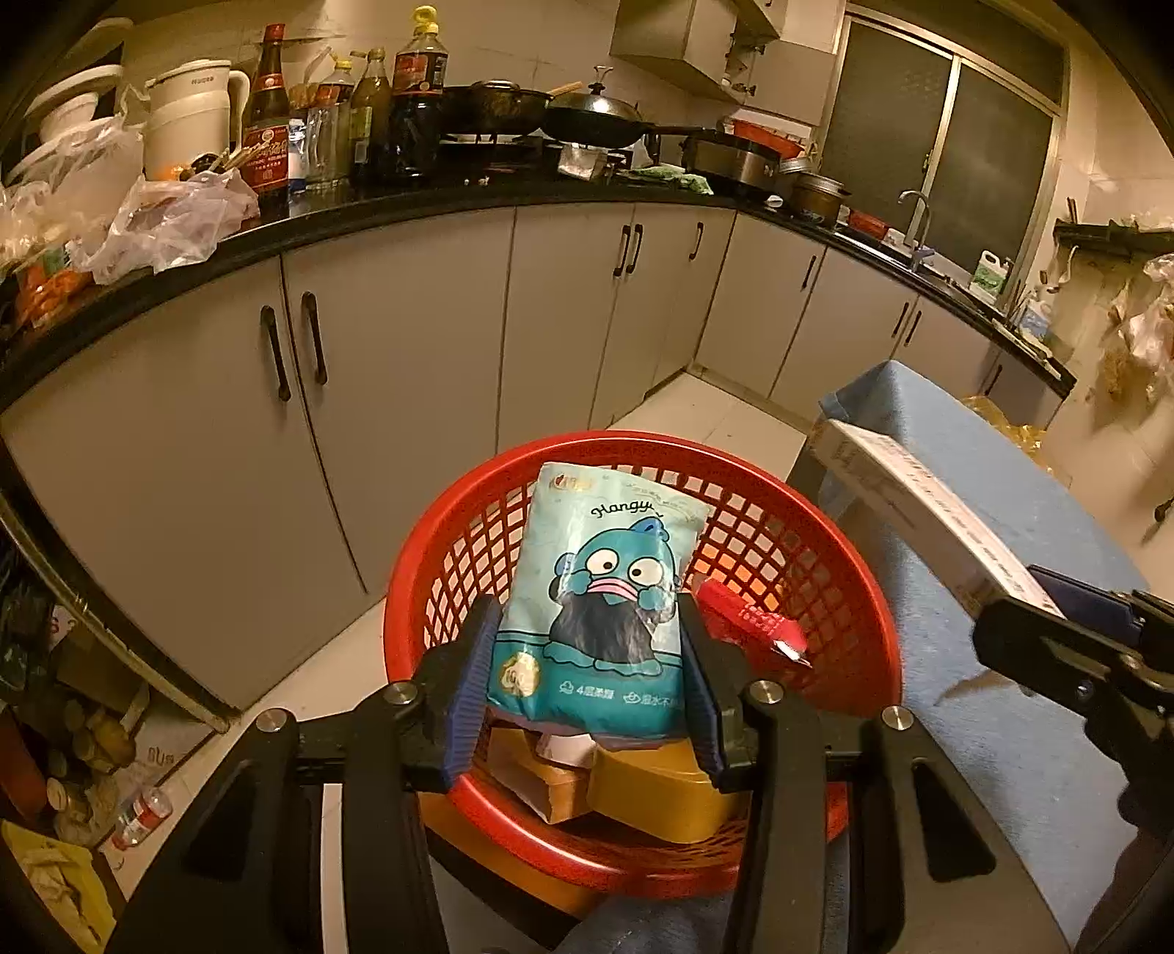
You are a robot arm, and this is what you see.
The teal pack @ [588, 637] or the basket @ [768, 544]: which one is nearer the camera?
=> teal pack
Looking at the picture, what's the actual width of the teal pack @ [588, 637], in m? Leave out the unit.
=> 0.040
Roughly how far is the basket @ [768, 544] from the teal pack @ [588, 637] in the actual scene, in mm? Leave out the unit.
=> 168
